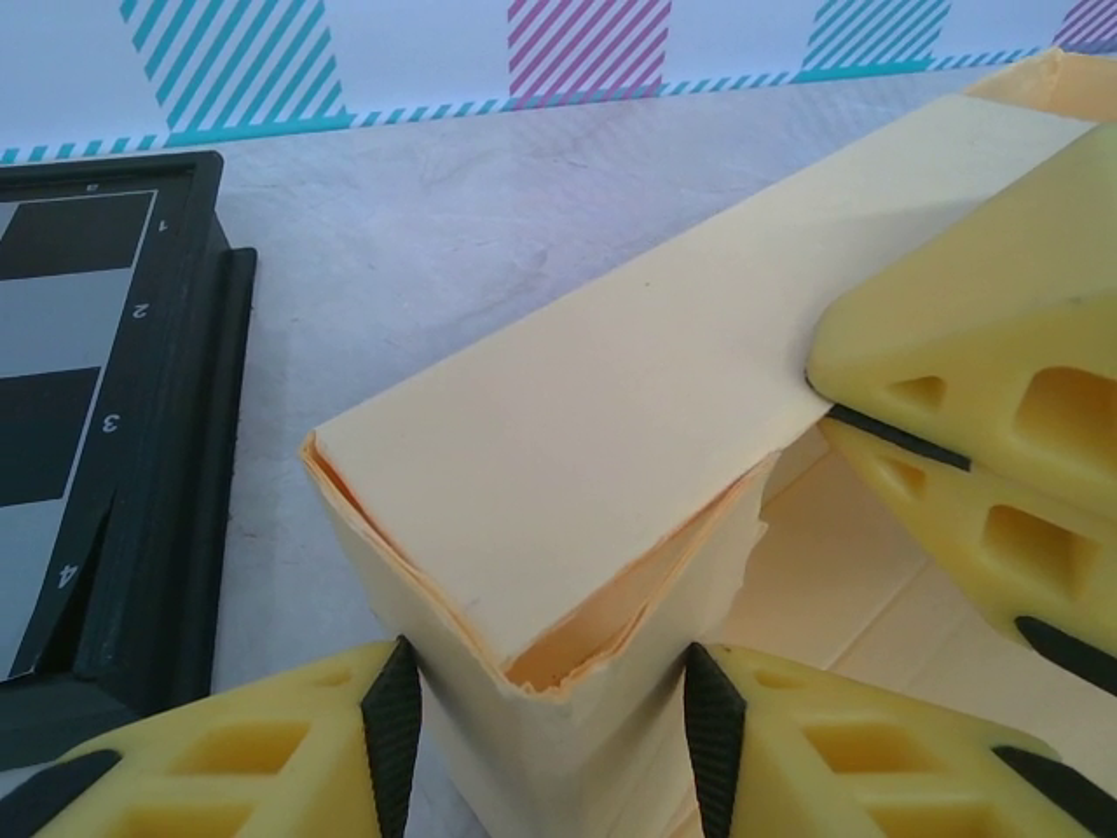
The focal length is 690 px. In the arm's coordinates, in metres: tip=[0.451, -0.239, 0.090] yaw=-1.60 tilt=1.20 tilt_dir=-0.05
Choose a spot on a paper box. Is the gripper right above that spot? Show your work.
Paper box: pixel (594, 437)
Where the gripper would land: (554, 680)
Error right in the image ≈ 0.004 m
Error up in the image ≈ 0.016 m
Image right, in the arm's axes = (cos(yaw), sin(yaw)) = (cos(-1.60), sin(-1.60)) = (-0.029, -1.000)
Image up, in the arm's axes = (-sin(yaw), cos(yaw)) = (1.000, -0.029)
Move = error right * image right + error up * image up = 0.004 * (-0.029, -1.000) + 0.016 * (1.000, -0.029) = (0.016, -0.004) m
Target = tip + move = (0.451, -0.239) + (0.016, -0.004) = (0.467, -0.243) m
Distance to move = sqrt(0.016^2 + (-0.004)^2) = 0.016 m
Lined up (within 0.02 m)? 0.016 < 0.02, so yes
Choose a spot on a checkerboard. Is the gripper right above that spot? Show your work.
Checkerboard: pixel (88, 419)
Where the gripper would land: (554, 680)
Error right in the image ≈ -0.106 m
Error up in the image ≈ 0.071 m
Image right, in the arm's axes = (cos(yaw), sin(yaw)) = (cos(-1.60), sin(-1.60)) = (-0.029, -1.000)
Image up, in the arm's axes = (-sin(yaw), cos(yaw)) = (1.000, -0.029)
Move = error right * image right + error up * image up = -0.106 * (-0.029, -1.000) + 0.071 * (1.000, -0.029) = (0.074, 0.104) m
Target = tip + move = (0.451, -0.239) + (0.074, 0.104) = (0.525, -0.135) m
Distance to move = sqrt(0.074^2 + 0.104^2) = 0.128 m
Lined up (within 0.02 m)? 0.128 >= 0.02, so no
